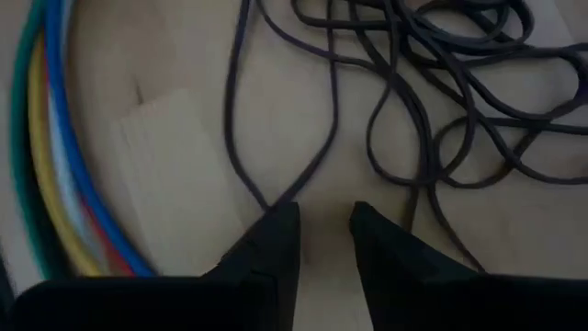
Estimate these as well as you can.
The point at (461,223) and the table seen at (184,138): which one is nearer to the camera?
The point at (461,223).

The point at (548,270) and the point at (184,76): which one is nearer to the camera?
The point at (548,270).

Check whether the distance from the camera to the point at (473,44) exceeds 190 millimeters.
No.

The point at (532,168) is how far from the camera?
95 millimeters.

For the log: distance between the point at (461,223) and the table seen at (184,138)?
107 millimeters.

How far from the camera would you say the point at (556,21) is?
94 millimeters.

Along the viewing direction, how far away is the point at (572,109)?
92 millimeters.

